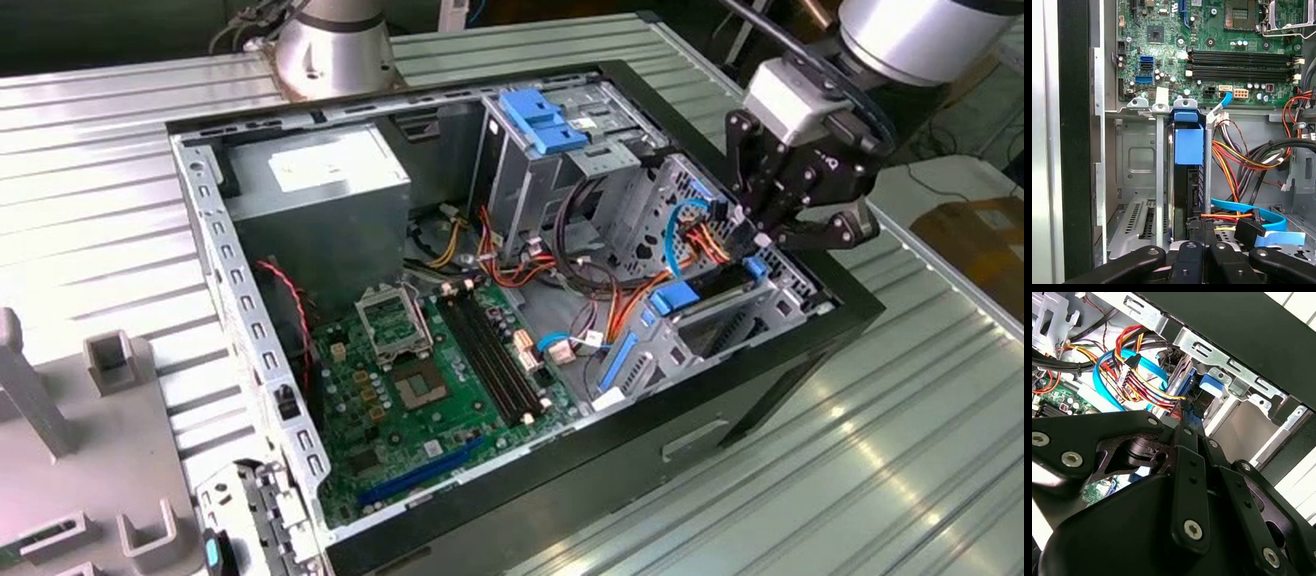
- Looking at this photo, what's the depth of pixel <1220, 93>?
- 30.3 cm.
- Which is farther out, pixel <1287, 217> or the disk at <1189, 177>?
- Pixel <1287, 217>.
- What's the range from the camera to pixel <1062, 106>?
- 15.1 cm.
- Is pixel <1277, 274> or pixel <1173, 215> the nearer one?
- Pixel <1277, 274>.
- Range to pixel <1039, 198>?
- 33.0 cm.
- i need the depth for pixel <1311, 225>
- 28.4 cm.
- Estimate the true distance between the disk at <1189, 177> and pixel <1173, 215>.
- 3.1 cm.
